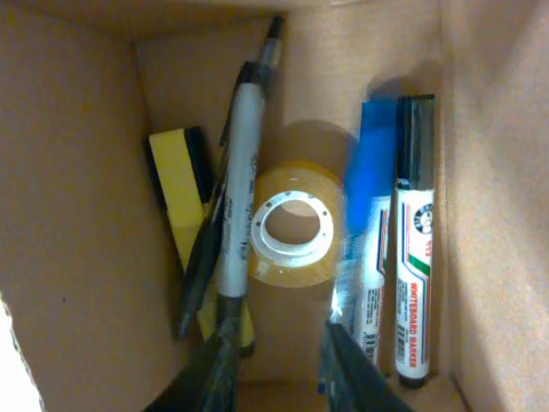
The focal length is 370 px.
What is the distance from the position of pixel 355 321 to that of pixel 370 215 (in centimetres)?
5.3

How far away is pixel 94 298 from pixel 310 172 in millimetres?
93

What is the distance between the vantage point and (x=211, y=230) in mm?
161

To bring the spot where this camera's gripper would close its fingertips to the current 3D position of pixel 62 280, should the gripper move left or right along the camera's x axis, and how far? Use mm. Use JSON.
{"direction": "left", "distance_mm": 62}

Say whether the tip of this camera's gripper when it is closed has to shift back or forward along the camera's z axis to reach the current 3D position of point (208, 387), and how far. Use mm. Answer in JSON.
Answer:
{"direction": "back", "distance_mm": 33}

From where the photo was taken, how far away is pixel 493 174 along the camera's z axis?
12.0cm

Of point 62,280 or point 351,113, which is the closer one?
point 62,280

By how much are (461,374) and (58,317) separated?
0.577 feet

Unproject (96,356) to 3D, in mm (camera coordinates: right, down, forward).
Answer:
(-55, 47, 116)

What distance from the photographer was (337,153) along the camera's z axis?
0.168m

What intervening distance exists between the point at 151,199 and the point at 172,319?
0.056 m

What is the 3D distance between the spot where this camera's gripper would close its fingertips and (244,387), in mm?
130

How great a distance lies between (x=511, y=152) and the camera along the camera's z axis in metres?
0.107

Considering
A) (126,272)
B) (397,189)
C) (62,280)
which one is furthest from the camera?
(397,189)

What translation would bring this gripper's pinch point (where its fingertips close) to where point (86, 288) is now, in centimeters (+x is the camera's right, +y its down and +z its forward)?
(-6.0, -0.9, 2.1)

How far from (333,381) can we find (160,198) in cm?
12.2

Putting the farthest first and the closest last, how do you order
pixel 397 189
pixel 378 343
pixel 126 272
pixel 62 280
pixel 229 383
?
pixel 378 343 > pixel 397 189 > pixel 126 272 > pixel 62 280 > pixel 229 383

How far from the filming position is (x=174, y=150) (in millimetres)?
159

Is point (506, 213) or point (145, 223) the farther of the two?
point (145, 223)

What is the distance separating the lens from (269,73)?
0.154m

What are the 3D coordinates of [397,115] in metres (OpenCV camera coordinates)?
(0.051, -0.038, 0.153)

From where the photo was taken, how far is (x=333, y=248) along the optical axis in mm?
164

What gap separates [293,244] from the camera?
0.598 ft

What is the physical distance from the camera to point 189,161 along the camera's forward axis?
6.29 inches

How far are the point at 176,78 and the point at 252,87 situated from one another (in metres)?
0.039

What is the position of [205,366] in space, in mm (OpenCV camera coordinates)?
(-13, 30, 68)

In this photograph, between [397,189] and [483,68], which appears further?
[397,189]
